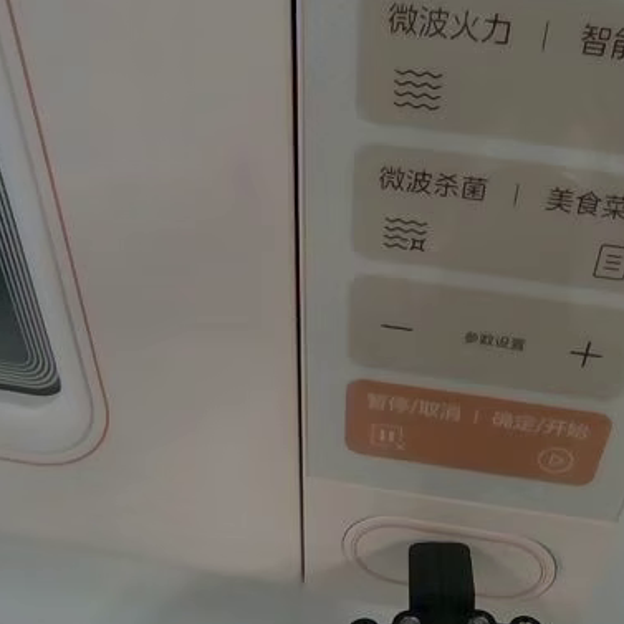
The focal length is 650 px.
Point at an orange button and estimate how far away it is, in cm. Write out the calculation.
Pixel: (401, 422)
Endpoints: (346, 415), (603, 451)
Size in the image = sqrt((603 - 346)^2 + (451 - 415)^2) = 260 px
Actual size: about 5.9 cm
Distance from the camera = focal length * actual size / size in the image = 650 * 5.9 / 260 = 14.8 cm
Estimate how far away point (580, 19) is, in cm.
9.8
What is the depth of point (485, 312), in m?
0.129
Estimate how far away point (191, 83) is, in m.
0.112
